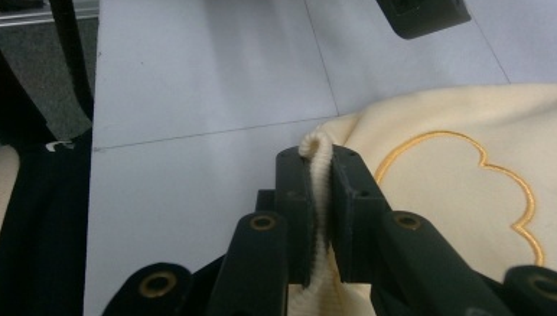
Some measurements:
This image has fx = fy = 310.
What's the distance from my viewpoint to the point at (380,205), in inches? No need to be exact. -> 3 inches
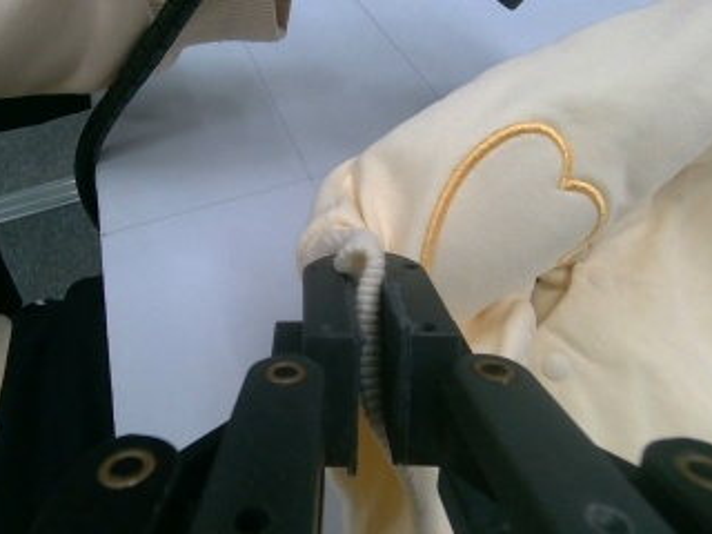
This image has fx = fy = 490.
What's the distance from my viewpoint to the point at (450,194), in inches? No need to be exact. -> 6 inches
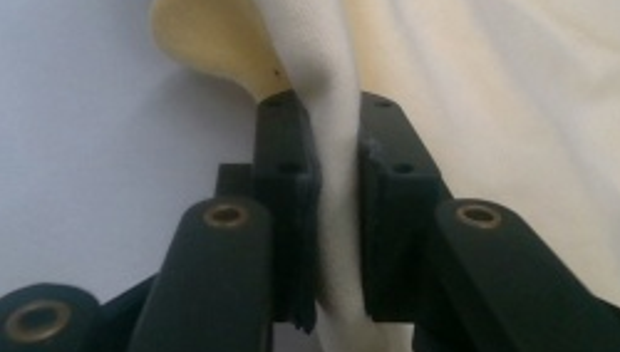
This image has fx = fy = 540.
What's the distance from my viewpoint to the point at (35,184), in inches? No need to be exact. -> 4 inches
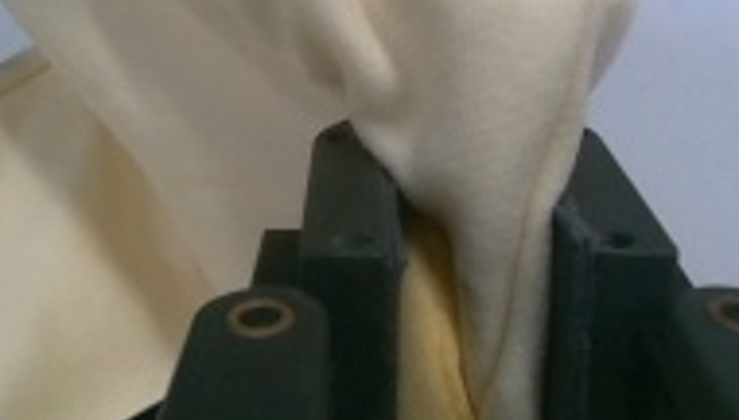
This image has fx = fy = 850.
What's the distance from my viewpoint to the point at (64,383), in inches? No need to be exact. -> 7 inches
